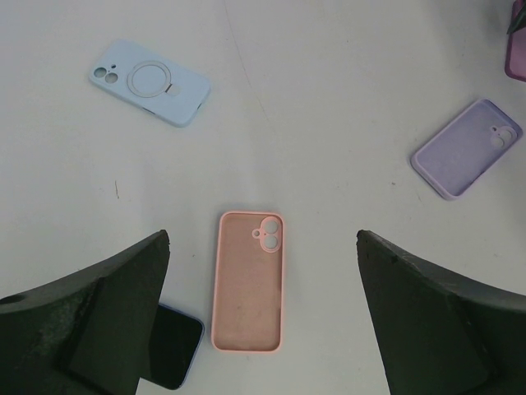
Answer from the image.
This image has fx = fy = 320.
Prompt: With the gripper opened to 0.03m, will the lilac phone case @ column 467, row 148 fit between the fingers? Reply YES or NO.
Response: NO

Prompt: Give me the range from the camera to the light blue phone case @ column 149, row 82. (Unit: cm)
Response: approx. 41cm

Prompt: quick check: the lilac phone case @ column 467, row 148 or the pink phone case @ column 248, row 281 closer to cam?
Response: the pink phone case

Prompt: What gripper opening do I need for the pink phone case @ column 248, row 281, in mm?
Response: approx. 76mm

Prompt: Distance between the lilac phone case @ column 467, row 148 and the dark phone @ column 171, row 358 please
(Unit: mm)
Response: approx. 434mm

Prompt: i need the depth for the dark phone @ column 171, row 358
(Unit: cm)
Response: approx. 33cm

